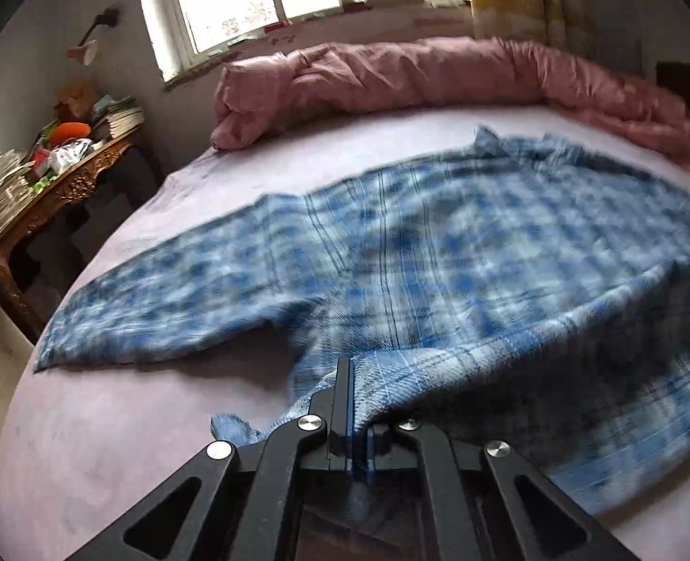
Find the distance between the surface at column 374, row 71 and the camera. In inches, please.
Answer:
about 23.4 inches
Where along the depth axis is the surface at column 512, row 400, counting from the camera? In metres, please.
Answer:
about 0.110 metres
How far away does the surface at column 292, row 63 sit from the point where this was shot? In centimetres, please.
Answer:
about 58.4 centimetres
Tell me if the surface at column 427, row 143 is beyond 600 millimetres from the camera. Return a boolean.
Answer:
false
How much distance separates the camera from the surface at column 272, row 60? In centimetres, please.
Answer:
about 56.1 centimetres
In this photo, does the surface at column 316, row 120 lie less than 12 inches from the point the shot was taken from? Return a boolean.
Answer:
false
